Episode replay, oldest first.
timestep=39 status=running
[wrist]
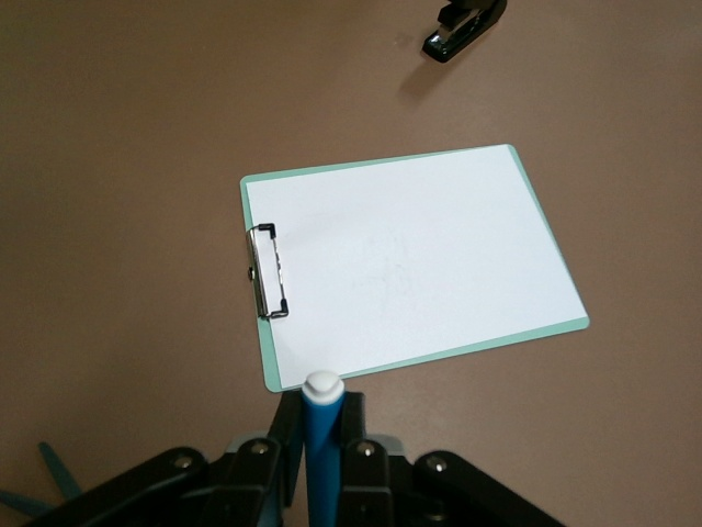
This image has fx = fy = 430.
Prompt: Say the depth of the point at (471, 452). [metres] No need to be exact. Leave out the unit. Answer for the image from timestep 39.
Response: 0.35

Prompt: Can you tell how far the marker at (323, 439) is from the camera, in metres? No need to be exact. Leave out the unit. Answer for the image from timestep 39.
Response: 0.16

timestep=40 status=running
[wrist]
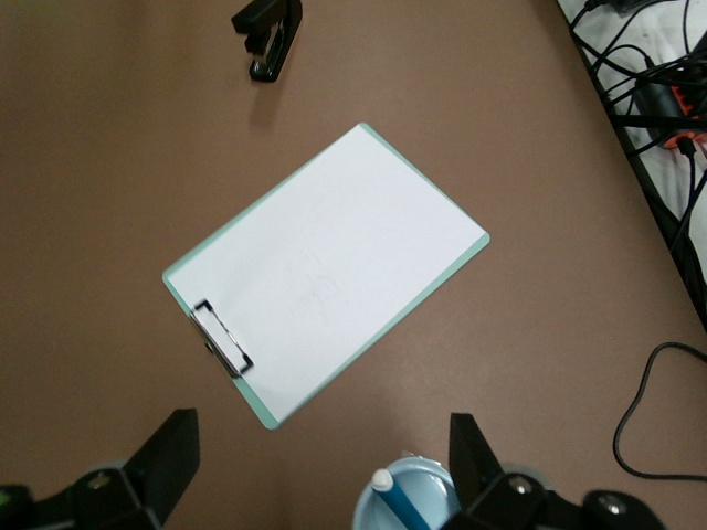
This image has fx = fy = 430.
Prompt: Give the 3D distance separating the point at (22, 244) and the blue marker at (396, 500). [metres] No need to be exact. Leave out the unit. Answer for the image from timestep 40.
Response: 0.54

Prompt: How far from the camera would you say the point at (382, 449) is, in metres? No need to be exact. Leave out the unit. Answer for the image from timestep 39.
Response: 0.12

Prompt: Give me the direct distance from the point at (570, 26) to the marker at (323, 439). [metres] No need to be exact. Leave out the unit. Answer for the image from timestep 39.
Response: 0.67

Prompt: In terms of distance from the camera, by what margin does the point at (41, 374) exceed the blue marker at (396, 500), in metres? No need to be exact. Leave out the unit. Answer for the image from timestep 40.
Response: 0.16

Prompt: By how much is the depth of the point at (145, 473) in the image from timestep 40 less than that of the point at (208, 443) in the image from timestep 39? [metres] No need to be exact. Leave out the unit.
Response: 0.22

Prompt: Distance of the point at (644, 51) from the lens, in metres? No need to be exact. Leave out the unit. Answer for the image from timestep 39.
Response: 0.58

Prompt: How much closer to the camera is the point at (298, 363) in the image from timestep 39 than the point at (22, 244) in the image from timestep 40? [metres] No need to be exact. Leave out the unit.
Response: 0.17

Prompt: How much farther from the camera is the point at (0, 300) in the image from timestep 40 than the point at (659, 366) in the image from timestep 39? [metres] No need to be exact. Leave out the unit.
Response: 0.11

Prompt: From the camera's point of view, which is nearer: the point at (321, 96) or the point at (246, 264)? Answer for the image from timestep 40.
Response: point at (246, 264)

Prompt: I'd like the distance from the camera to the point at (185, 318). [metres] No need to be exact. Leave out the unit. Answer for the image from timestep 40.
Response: 0.47

